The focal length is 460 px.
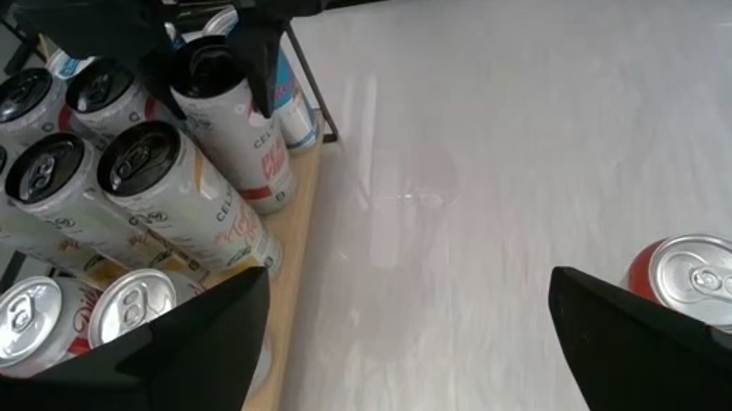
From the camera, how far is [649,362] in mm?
73

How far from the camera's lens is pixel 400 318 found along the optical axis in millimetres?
387

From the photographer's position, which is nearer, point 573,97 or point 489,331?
point 489,331

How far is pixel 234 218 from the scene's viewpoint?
307mm

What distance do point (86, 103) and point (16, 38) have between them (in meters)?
3.105

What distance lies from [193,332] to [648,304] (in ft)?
0.262

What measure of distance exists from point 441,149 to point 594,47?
0.665 feet

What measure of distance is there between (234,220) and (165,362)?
0.828ft

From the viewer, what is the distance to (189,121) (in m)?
0.308

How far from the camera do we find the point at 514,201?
0.416 m

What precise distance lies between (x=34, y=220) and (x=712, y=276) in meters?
0.416

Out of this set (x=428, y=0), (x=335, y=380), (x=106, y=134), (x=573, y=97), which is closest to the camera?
(x=106, y=134)

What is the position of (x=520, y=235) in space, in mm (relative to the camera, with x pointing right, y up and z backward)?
(135, -27, -398)

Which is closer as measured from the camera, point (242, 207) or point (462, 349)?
point (242, 207)

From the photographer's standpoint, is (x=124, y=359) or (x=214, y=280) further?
(x=214, y=280)

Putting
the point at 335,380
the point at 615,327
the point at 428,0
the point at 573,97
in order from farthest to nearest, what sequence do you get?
the point at 428,0 > the point at 573,97 > the point at 335,380 > the point at 615,327

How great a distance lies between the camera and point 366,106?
1.700 feet

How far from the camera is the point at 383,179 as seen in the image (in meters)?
0.463

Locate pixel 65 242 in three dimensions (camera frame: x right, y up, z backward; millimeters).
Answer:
(-227, -28, -340)

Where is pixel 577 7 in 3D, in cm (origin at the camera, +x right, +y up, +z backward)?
(24.3, 22.7, -51.9)

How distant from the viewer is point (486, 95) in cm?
48.7

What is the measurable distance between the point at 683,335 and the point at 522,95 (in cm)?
44.3

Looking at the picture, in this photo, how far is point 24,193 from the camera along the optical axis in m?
0.277
